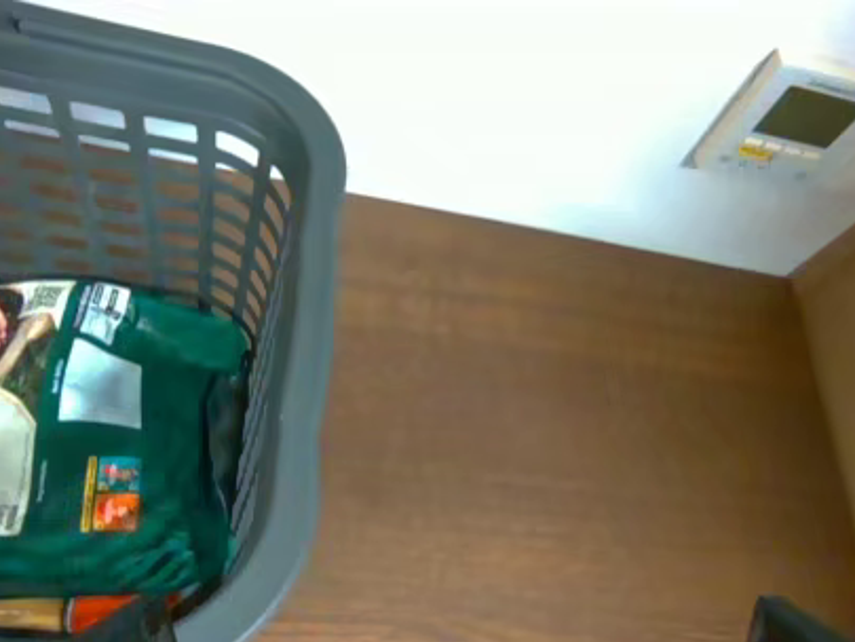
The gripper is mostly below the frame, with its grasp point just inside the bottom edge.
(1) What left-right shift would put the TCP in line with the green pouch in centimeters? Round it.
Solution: left: 25
